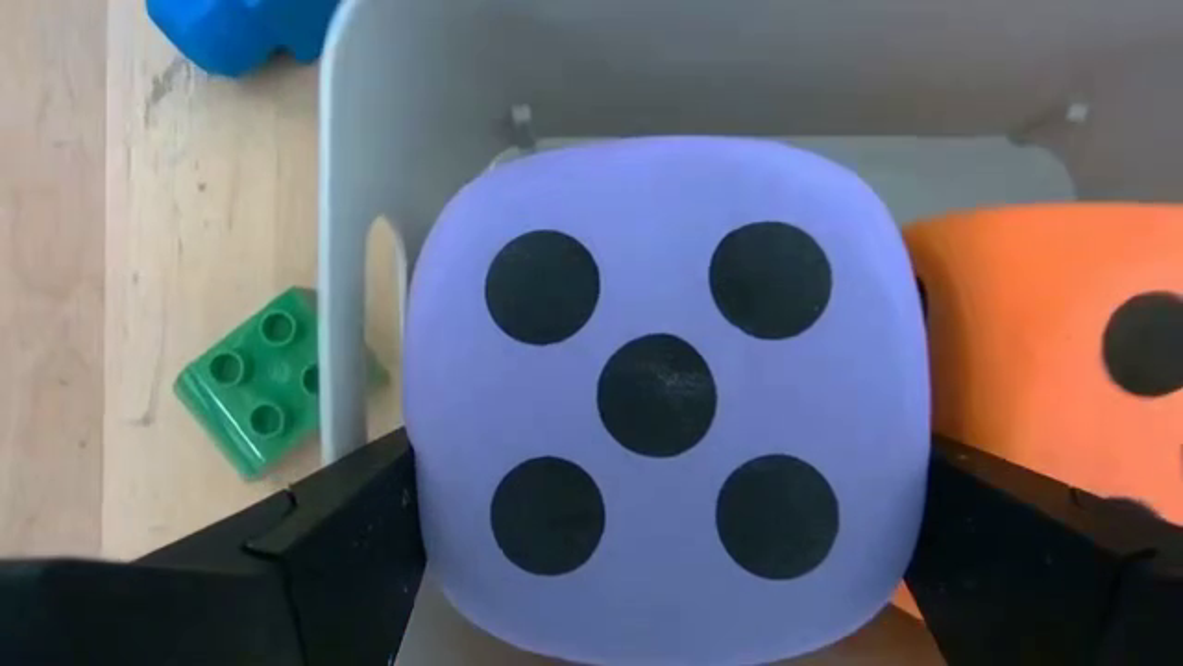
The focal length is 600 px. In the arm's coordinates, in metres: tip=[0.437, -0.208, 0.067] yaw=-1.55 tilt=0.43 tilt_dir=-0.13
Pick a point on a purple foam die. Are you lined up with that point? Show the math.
Purple foam die: at (662, 393)
Spot straight below the gripper: (651, 438)
Offset right in the picture ~ -0.003 m
Offset up in the picture ~ 0.010 m
Picture right, in the arm's axes = (cos(yaw), sin(yaw)) = (cos(-1.55), sin(-1.55)) = (0.021, -1.000)
Picture up, in the arm's axes = (-sin(yaw), cos(yaw)) = (1.000, 0.021)
Move = offset right * picture right + offset up * picture up = -0.003 * (0.021, -1.000) + 0.010 * (1.000, 0.021) = (0.010, 0.003) m
New position = tip + move = (0.437, -0.208) + (0.010, 0.003) = (0.447, -0.205) m
Length of the move = sqrt(0.010**2 + 0.003**2) = 0.010 m
Lined up (within 0.02 m)? 0.010 < 0.02, so yes
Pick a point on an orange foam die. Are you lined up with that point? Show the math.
Orange foam die: at (1063, 370)
Spot straight below the gripper: (651, 438)
Offset right in the picture ~ 0.062 m
Offset up in the picture ~ 0.013 m
Picture right, in the arm's axes = (cos(yaw), sin(yaw)) = (cos(-1.55), sin(-1.55)) = (0.021, -1.000)
Picture up, in the arm's axes = (-sin(yaw), cos(yaw)) = (1.000, 0.021)
Move = offset right * picture right + offset up * picture up = 0.062 * (0.021, -1.000) + 0.013 * (1.000, 0.021) = (0.014, -0.062) m
New position = tip + move = (0.437, -0.208) + (0.014, -0.062) = (0.451, -0.270) m
Length of the move = sqrt(0.014**2 + (-0.062)**2) = 0.064 m
Lined up (within 0.02 m)? 0.064 >= 0.02, so no
